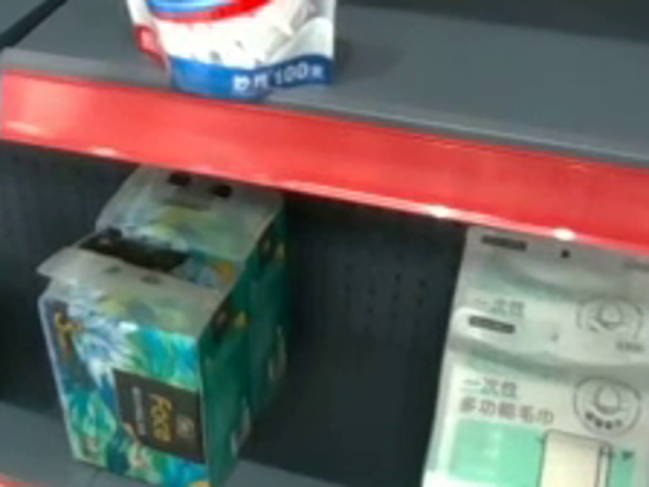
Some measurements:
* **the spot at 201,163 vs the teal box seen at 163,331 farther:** The teal box seen at 163,331.
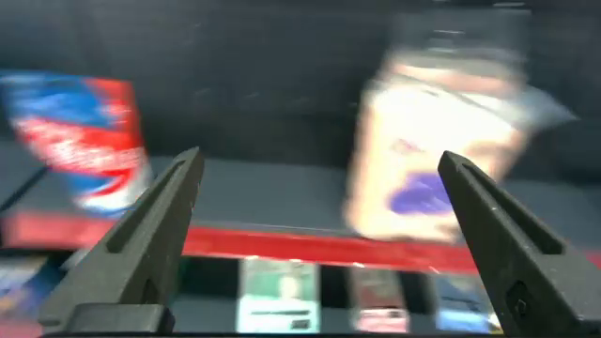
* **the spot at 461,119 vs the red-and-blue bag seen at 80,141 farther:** The red-and-blue bag seen at 80,141.
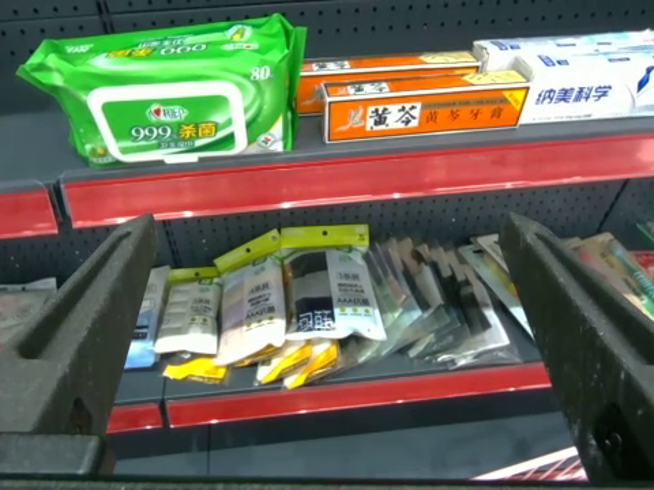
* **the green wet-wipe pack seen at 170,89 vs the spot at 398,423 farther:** The spot at 398,423.
